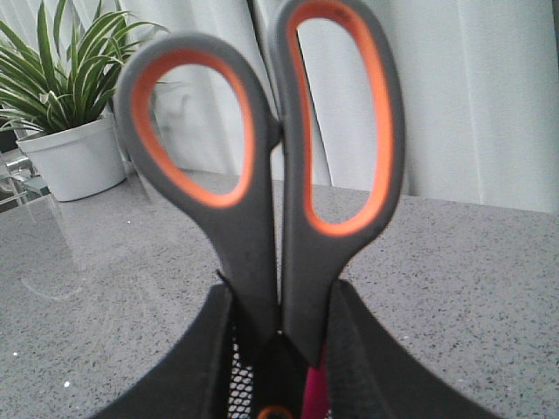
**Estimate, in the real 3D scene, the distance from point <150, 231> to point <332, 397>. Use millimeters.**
500

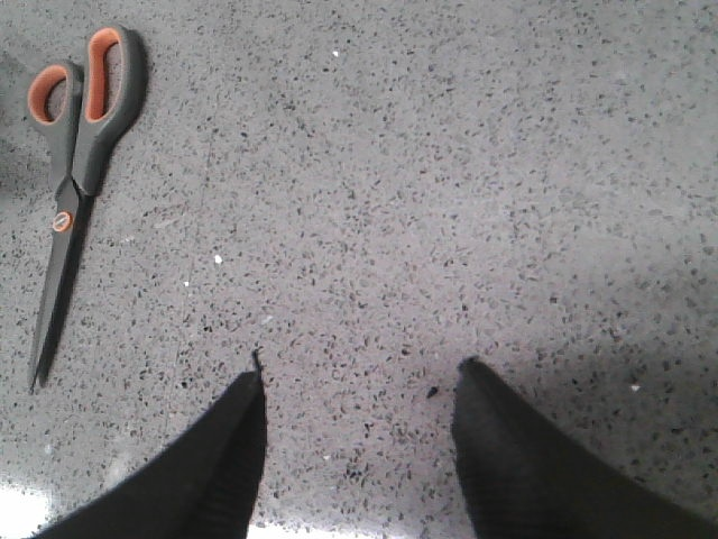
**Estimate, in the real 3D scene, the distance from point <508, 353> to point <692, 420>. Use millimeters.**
56

